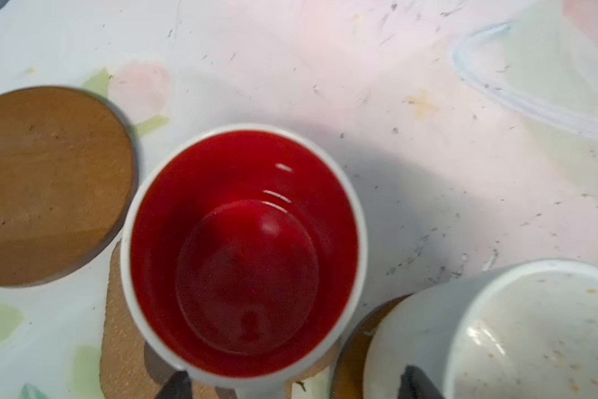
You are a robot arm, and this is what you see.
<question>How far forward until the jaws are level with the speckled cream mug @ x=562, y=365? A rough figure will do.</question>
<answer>5 cm</answer>
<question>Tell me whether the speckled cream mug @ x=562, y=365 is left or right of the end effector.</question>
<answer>right</answer>
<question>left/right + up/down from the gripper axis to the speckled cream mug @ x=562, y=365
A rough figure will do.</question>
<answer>12 cm right, then 6 cm down</answer>
